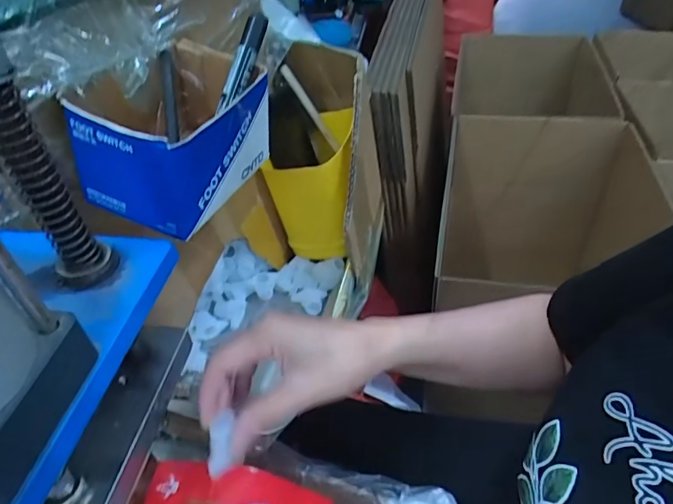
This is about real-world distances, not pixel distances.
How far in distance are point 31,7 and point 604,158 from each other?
115.3 cm

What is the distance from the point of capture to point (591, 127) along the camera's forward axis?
1.034 meters

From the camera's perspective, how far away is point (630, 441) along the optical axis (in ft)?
0.763

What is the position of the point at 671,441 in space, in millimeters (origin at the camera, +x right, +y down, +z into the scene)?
(157, 89, 219)

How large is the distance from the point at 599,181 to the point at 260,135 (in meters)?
1.047

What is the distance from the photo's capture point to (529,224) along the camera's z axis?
1203 mm

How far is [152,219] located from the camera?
29.9cm

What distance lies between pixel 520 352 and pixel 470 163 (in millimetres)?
780

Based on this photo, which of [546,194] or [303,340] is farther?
[546,194]

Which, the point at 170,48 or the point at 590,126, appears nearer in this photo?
the point at 170,48

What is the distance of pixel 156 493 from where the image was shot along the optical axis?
0.344 metres

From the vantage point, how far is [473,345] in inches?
14.67

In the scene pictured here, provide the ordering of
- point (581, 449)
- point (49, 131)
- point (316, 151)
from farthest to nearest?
point (316, 151)
point (49, 131)
point (581, 449)

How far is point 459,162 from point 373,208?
60.1cm

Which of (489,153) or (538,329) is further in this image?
(489,153)

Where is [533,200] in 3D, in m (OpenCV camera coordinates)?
(0.490, -0.128, 1.162)

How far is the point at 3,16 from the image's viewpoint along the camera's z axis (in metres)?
0.250

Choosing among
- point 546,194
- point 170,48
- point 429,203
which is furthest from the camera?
point 429,203

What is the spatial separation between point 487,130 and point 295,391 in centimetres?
88.1

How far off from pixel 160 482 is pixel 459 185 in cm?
96.6

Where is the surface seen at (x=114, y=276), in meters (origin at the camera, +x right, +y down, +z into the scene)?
(-0.123, 0.014, 0.258)

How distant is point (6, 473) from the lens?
169 millimetres

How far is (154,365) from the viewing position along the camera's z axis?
31.8 centimetres
